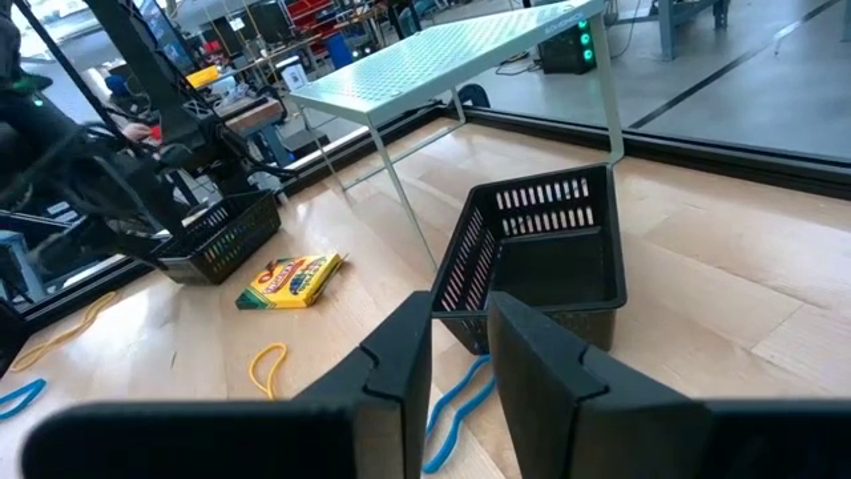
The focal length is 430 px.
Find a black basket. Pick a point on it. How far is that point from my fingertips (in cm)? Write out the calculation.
Where the fingertips would meet: pixel (465, 311), depth ≈ 10.9 cm
Black basket: pixel (200, 257), depth ≈ 50.4 cm
Ahead = object depth − fingertip depth = 50.4 − 10.9 = 39.5 cm
Right of the fingertips ≈ -27.3 cm
Down from the fingertips ≈ 0.4 cm
Straight-line distance = √(ahead² + right² + down²) = √(39.5² + (-27.3)² + 0.4²) = 48.0 cm
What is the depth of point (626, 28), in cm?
354.0
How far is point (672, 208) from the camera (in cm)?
34.2
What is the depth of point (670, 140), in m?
0.39
